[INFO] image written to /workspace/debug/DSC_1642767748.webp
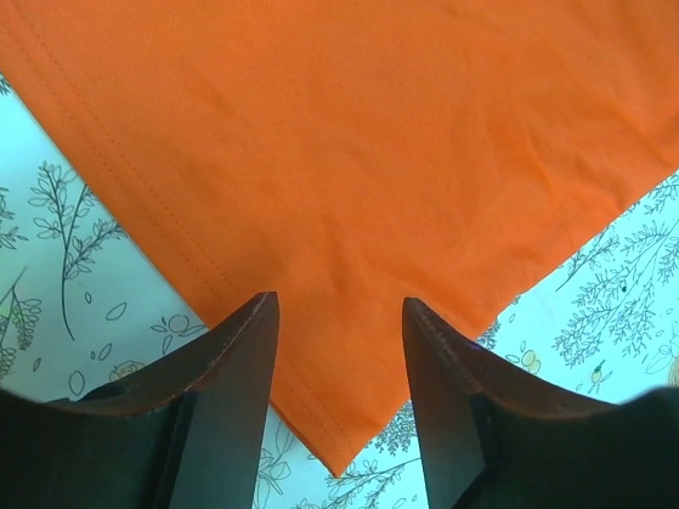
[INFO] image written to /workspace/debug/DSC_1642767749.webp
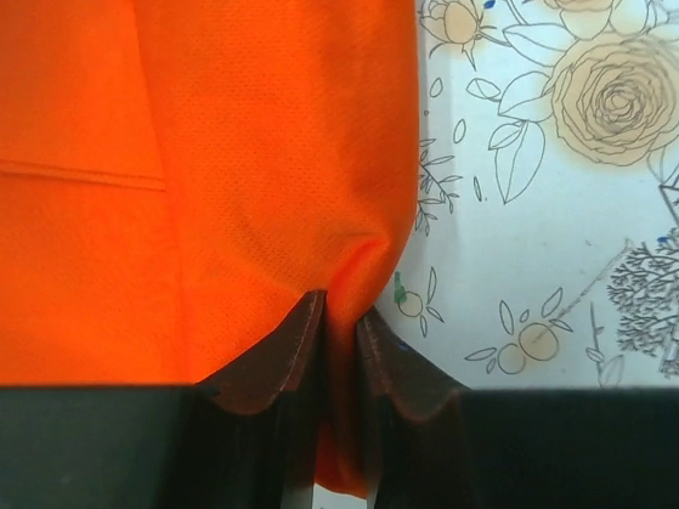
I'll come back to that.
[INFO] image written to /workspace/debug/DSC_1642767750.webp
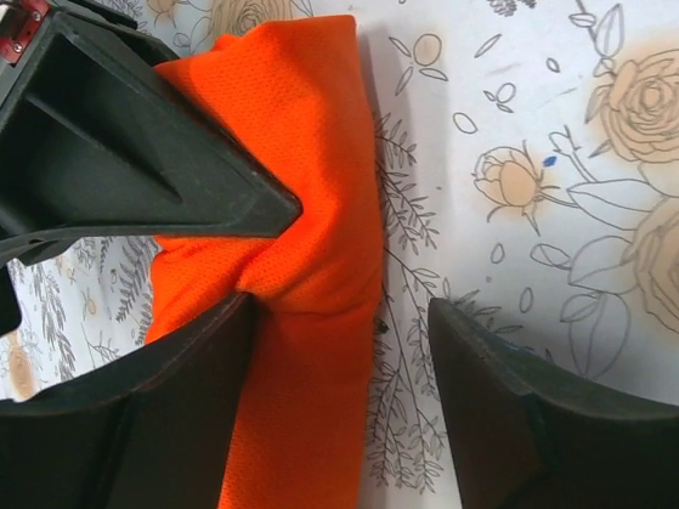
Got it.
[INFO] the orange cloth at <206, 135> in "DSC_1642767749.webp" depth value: 13.2cm
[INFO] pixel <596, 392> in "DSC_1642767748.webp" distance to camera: 28.9cm
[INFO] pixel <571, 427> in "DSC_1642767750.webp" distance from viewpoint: 5.6cm
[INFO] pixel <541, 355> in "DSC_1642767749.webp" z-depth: 15.0cm
